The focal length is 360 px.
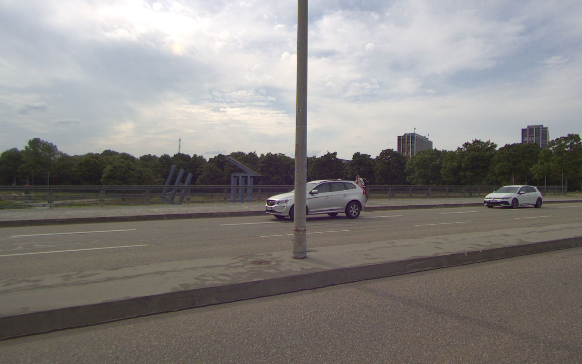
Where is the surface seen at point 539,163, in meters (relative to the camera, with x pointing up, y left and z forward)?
(3.24, -44.78, 64.67)

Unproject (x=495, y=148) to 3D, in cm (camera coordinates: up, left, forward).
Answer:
(700, -4428, 7744)

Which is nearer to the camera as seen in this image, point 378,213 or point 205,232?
point 205,232

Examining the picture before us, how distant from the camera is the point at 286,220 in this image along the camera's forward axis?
1302 cm

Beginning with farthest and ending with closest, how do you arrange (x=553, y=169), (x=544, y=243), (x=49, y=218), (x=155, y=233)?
(x=553, y=169) → (x=49, y=218) → (x=155, y=233) → (x=544, y=243)

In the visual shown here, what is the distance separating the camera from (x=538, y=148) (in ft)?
212

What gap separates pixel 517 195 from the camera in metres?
23.1

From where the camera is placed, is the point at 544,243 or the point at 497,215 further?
the point at 497,215

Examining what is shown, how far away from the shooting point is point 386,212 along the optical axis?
1693cm

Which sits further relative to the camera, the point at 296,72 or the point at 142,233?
the point at 142,233

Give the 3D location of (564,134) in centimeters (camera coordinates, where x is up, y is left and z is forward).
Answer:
(809, -4874, 6384)

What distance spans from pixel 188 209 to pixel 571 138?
74686 mm

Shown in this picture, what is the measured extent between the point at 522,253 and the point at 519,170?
80.6 m

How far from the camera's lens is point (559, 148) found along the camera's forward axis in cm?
6197

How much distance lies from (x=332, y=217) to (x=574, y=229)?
24.9 ft

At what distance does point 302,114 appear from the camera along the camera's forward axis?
214 inches

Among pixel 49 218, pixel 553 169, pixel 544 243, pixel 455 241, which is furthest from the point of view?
pixel 553 169

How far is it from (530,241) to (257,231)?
20.3ft

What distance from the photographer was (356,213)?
1657 cm

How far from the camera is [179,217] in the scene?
14194mm

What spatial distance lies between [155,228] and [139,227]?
1.87ft

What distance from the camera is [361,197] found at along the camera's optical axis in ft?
53.3

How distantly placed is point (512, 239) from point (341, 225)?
17.1 feet
